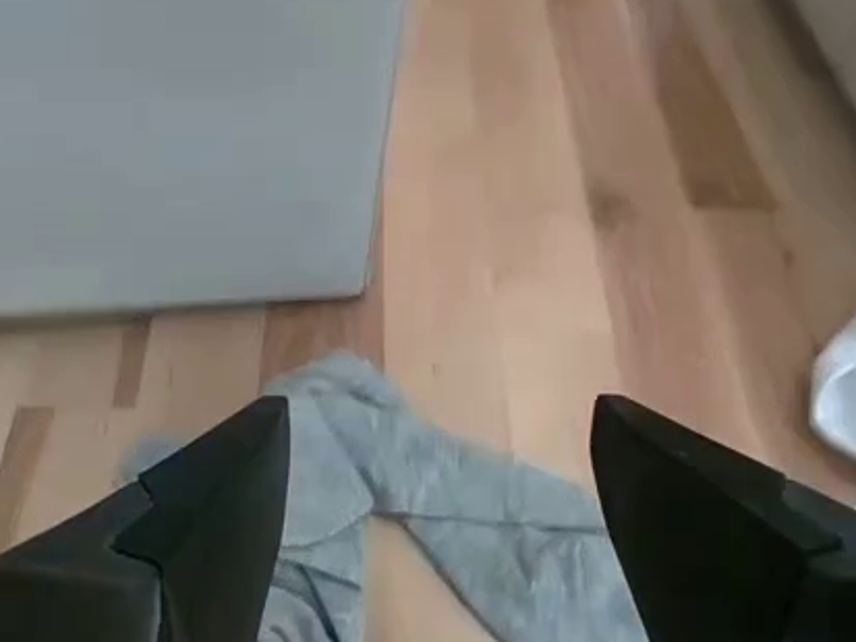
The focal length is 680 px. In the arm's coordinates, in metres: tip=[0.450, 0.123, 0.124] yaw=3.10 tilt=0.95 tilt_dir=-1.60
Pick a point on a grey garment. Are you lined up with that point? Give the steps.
Grey garment: at (469, 539)
Where the gripper would land if lowered straight down: (413, 587)
Error right in the picture ≈ 0.019 m
Error up in the picture ≈ 0.015 m
Picture right, in the arm's axes = (cos(yaw), sin(yaw)) = (cos(3.10), sin(3.10)) = (-0.999, 0.042)
Picture up, in the arm's axes = (-sin(yaw), cos(yaw)) = (-0.042, -0.999)
Move = error right × picture right + error up × picture up = 0.019 × (-0.999, 0.042) + 0.015 × (-0.042, -0.999) = (-0.020, -0.014) m
Goal = tip + move = (0.450, 0.123) + (-0.020, -0.014) = (0.430, 0.109) m
Distance to move = √((-0.020)² + (-0.014)²) = 0.024 m
Lined up (within 0.02 m)? 0.024 ≥ 0.02, so no
